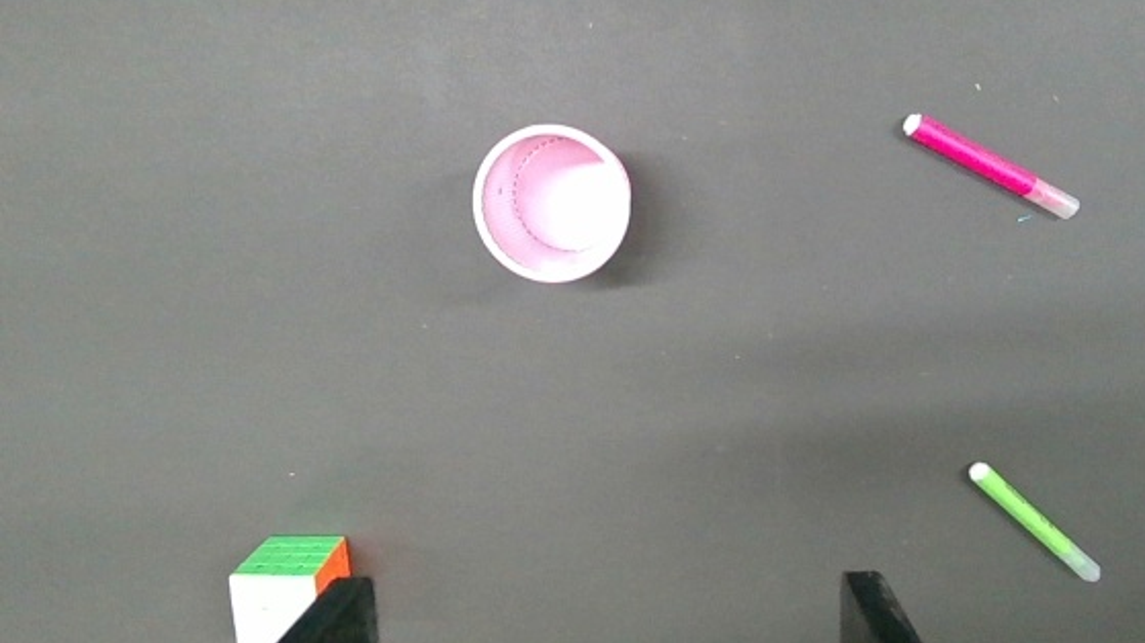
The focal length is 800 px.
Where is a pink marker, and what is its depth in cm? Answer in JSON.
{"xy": [926, 132], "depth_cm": 52.9}
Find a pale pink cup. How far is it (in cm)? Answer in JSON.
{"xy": [554, 195], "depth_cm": 54.9}
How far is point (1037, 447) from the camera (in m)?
0.587
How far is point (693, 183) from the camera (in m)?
0.548
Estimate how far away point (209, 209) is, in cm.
55.5
